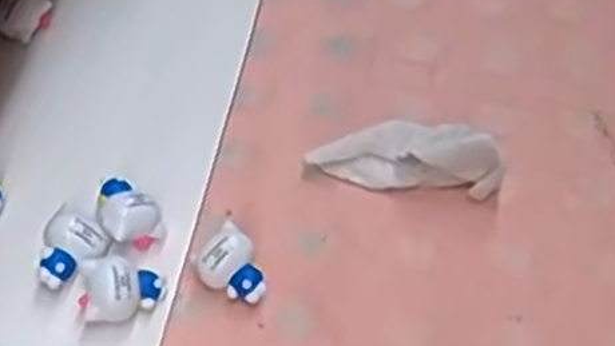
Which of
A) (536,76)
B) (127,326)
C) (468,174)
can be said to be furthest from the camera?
(536,76)

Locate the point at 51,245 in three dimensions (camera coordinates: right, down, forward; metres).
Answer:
(-0.105, 0.029, 0.397)

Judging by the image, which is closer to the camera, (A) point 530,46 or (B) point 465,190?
(B) point 465,190

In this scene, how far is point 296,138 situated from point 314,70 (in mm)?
51

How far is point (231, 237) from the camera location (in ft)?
1.34

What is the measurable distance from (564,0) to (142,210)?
27.7 cm

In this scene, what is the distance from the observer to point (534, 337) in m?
0.40

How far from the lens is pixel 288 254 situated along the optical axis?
1.403ft

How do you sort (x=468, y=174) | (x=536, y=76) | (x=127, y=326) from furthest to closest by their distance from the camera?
(x=536, y=76)
(x=468, y=174)
(x=127, y=326)

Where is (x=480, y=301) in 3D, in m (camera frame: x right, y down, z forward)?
(0.073, 0.054, 0.410)

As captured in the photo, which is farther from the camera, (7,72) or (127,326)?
(7,72)

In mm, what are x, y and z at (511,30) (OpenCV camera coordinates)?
(111, -78, 522)

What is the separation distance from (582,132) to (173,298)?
0.21 metres

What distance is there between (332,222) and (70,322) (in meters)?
0.12

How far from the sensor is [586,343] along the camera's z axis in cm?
39.8

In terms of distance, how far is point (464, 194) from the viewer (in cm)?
44.5

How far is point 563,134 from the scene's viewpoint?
47.2cm

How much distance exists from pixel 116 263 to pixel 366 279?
0.348ft

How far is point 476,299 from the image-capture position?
16.16 inches

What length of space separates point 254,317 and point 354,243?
57 millimetres

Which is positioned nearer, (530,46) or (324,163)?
(324,163)

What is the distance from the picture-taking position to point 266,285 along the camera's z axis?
41.1 cm

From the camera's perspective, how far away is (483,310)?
40.7cm
